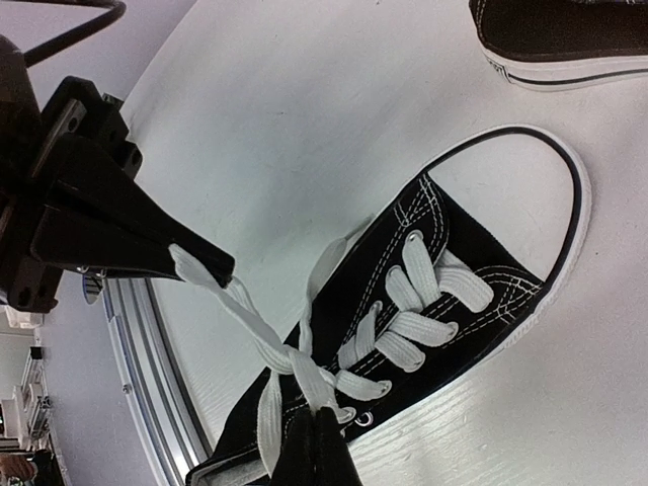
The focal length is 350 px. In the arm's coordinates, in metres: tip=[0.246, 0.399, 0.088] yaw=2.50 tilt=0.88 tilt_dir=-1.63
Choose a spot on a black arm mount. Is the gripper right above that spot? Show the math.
Black arm mount: pixel (75, 213)
Spot straight below the gripper: (372, 398)
Gap right in the picture: about -0.073 m
Gap up in the picture: about 0.065 m
Picture right, in the arm's axes = (cos(yaw), sin(yaw)) = (cos(2.50), sin(2.50)) = (-0.801, 0.598)
Picture up, in the arm's axes = (-sin(yaw), cos(yaw)) = (-0.598, -0.801)
Move = gap right * picture right + gap up * picture up = -0.073 * (-0.801, 0.598) + 0.065 * (-0.598, -0.801) = (0.020, -0.096) m
Target = tip + move = (0.246, 0.399) + (0.020, -0.096) = (0.266, 0.303) m
Length of the move = sqrt(0.020^2 + (-0.096)^2) = 0.098 m
Lined up (within 0.02 m)? 0.098 >= 0.02, so no
